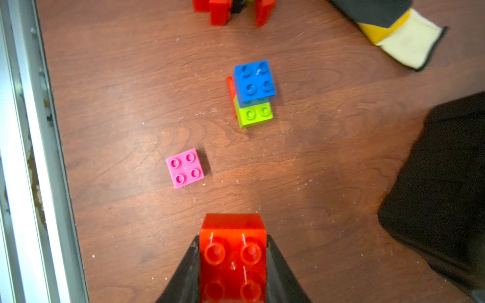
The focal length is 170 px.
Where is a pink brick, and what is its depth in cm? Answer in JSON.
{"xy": [184, 163], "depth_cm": 17.9}
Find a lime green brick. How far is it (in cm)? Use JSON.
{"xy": [255, 115], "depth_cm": 16.8}
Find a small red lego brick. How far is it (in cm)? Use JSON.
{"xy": [233, 234], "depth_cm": 7.9}
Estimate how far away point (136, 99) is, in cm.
19.5
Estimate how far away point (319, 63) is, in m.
0.223
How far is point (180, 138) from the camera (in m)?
0.198
